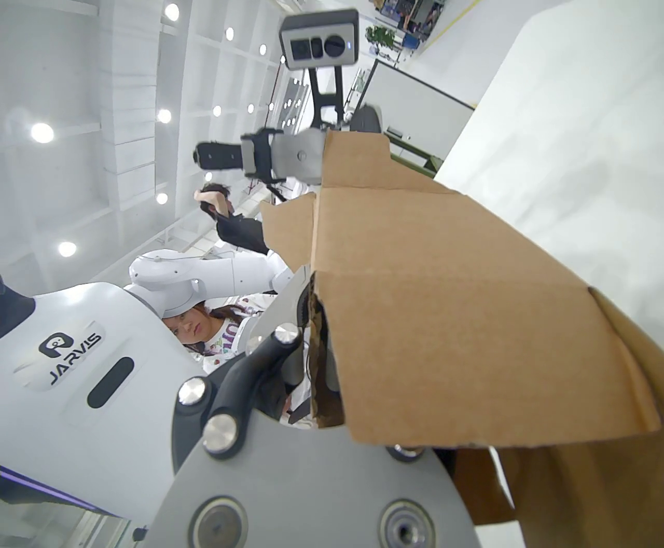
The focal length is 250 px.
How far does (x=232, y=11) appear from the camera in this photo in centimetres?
396.3

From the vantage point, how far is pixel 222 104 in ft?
15.609

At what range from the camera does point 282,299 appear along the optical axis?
10.4cm

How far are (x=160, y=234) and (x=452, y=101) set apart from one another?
16.433ft

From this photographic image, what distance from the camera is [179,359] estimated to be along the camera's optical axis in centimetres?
38.0

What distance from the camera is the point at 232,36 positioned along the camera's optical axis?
4.212 metres

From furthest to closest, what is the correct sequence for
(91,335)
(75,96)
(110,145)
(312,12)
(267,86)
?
1. (267,86)
2. (110,145)
3. (75,96)
4. (91,335)
5. (312,12)

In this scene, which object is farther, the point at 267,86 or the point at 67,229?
the point at 267,86

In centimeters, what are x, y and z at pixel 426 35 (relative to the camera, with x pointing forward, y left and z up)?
(335.4, -138.8, 315.0)

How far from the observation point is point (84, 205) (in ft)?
11.279

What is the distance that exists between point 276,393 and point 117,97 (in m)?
4.847

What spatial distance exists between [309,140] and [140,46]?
488.4 cm

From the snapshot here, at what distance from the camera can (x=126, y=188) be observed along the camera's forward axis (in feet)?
12.415

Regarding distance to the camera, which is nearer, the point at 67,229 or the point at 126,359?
the point at 126,359

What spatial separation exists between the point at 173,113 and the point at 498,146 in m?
5.089

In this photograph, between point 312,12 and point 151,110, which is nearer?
point 312,12

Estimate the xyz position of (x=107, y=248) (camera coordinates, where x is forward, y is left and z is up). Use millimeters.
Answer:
(3810, 3619, 117)

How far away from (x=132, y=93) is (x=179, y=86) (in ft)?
2.308

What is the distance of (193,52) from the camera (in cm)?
374.5

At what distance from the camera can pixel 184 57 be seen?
359.5cm

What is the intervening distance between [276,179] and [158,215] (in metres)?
5.294

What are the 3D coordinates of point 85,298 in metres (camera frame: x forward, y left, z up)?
(0.343, 0.366, -0.063)

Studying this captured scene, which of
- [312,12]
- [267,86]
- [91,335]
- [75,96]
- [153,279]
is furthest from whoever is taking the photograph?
[267,86]
